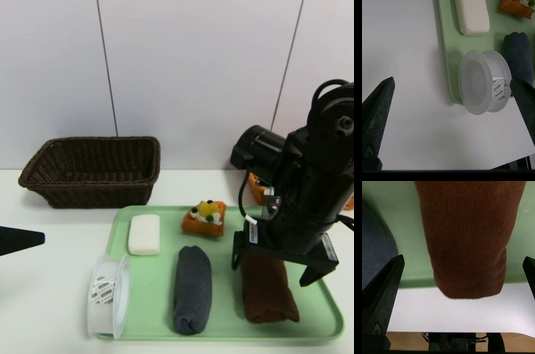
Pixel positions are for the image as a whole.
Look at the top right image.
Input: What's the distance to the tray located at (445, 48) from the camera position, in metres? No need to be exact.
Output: 0.29
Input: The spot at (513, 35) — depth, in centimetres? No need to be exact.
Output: 32
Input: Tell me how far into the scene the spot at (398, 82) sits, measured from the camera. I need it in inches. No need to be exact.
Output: 11
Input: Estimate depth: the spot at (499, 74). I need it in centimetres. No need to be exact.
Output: 22
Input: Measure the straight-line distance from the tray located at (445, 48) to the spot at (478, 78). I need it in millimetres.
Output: 88
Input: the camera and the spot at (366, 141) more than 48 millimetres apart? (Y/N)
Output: Y
